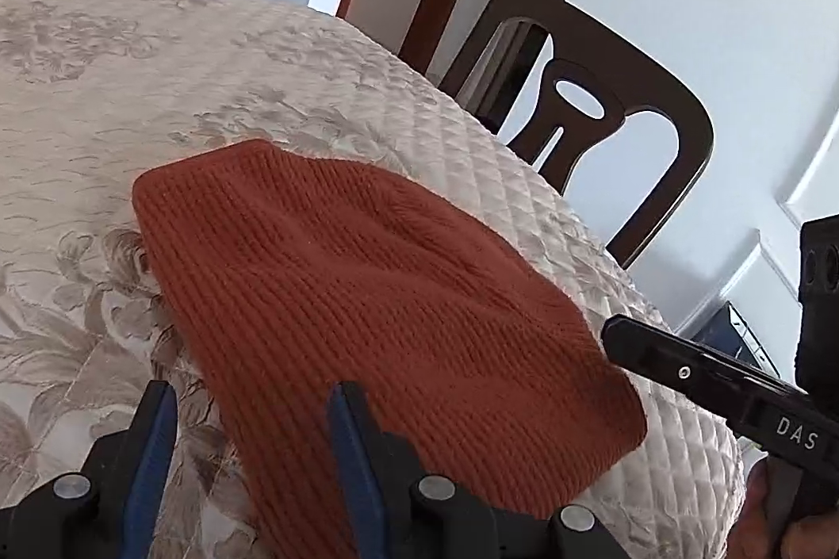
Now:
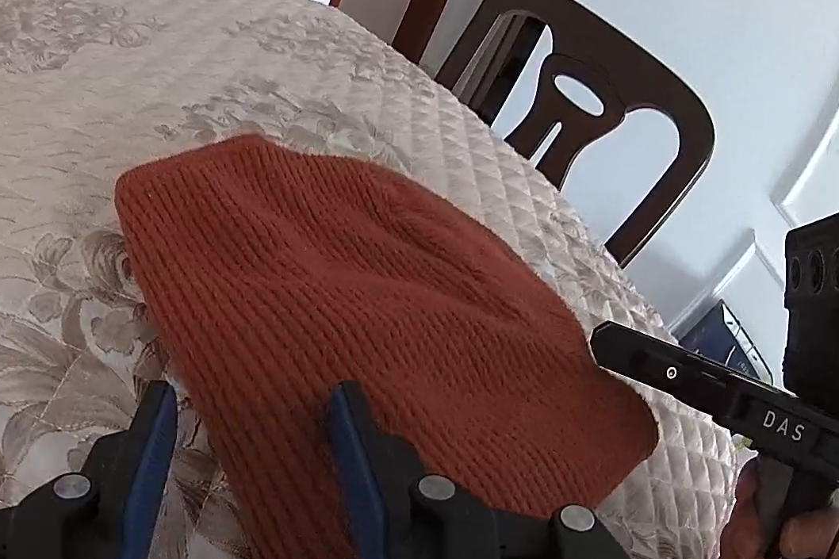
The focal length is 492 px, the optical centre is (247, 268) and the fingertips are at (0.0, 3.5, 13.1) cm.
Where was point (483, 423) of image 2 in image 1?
[475, 403]
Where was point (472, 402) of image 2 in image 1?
[465, 384]
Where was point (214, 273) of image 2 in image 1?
[224, 264]
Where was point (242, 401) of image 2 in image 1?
[250, 380]
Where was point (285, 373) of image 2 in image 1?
[289, 354]
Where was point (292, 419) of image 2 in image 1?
[296, 397]
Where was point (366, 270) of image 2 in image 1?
[366, 263]
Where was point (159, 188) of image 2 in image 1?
[173, 188]
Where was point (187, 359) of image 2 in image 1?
[200, 343]
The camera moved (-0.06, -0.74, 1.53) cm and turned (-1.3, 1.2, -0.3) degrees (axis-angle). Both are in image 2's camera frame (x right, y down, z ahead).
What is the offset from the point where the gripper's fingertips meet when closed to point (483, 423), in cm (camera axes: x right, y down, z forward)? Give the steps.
In image 1: (475, 403)
Lens distortion: too large to triangulate
Depth by eye: about 13.7 cm
Right of the camera: about 7.5 cm
Down from the camera: about 4.9 cm
Offset = (right, down, depth) - fingertips = (7.5, 4.9, 13.7) - (0.0, 3.5, 13.1) = (7.5, 1.4, 0.6) cm
Between the fingers? no
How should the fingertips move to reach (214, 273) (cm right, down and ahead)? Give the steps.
In image 1: (224, 264)
Lens distortion: small
Without the rotation = (224, 264) rotated by (1.3, -1.2, 0.3) degrees = (214, 253)
Parallax in y = 253 - 273 = -20 px
Pixels from centre = 253 - 268 = -15 px
Depth = (focal length * move down - pixels from centre * move ahead) / parallax = (492 * (-0.74) - (-15) * 1.53) / (-20) = (-364.08 - (-22.95)) / (-20) = -341.13 / (-20) = 17.1 cm
Right of the camera = (x - centre x) * depth / focal length = (214 - 247) * 17.1 / 492 = -1.1 cm
Down from the camera = (y - centre y) * depth / focal length = (273 - 268) * 17.1 / 492 = 0.2 cm
Offset = (right, down, depth) - fingertips = (-1.1, 0.2, 17.1) - (0.0, 3.5, 13.1) = (-1.1, -3.3, 4.0) cm
Between the fingers? no
